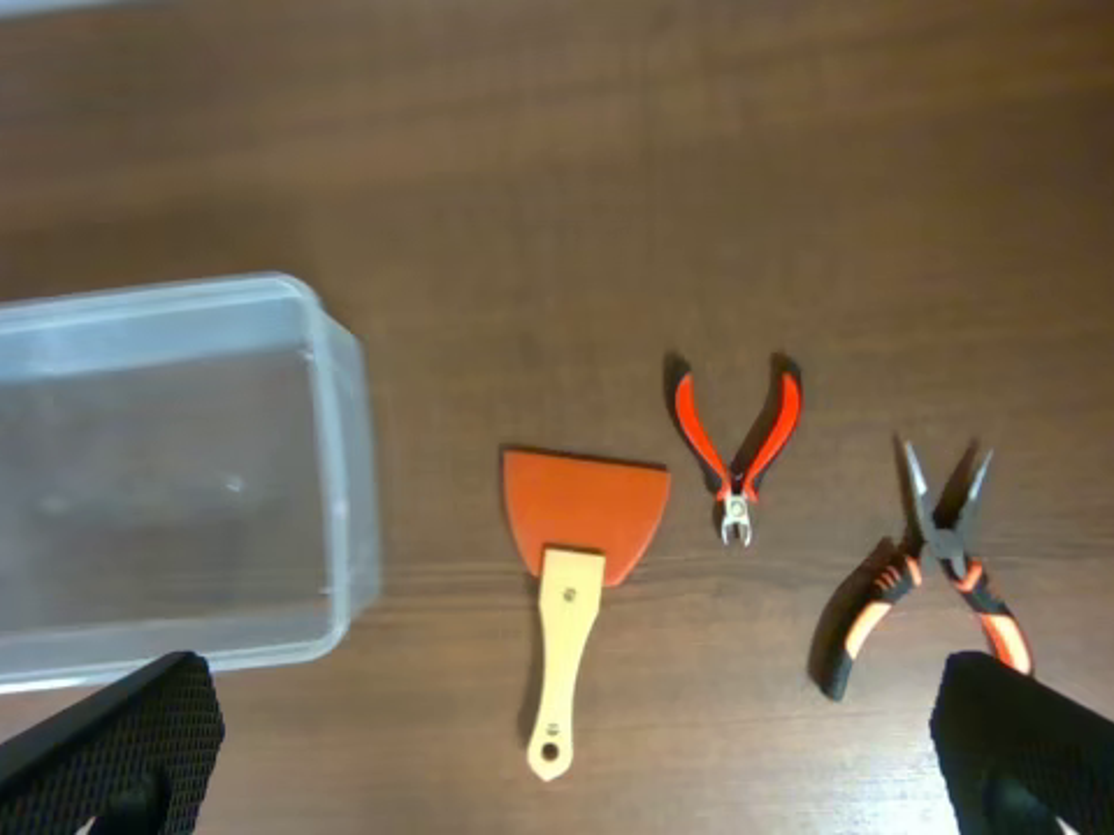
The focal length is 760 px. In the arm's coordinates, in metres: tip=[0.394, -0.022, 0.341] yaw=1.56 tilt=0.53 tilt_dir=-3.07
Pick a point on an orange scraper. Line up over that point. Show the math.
Orange scraper: pixel (586, 502)
Where the gripper would land: (597, 533)
Gap right in the picture ≈ -0.006 m
Gap up in the picture ≈ 0.018 m
Picture right, in the arm's axes = (cos(yaw), sin(yaw)) = (cos(1.56), sin(1.56)) = (0.011, 1.000)
Picture up, in the arm's axes = (-sin(yaw), cos(yaw)) = (-1.000, 0.011)
Move = gap right × picture right + gap up × picture up = -0.006 × (0.011, 1.000) + 0.018 × (-1.000, 0.011) = (-0.018, -0.006) m
New position = tip + move = (0.394, -0.022) + (-0.018, -0.006) = (0.376, -0.028) m
Length of the move = √((-0.018)² + (-0.006)²) = 0.019 m
Lined up already (within 0.02 m)? 0.019 < 0.02, so yes
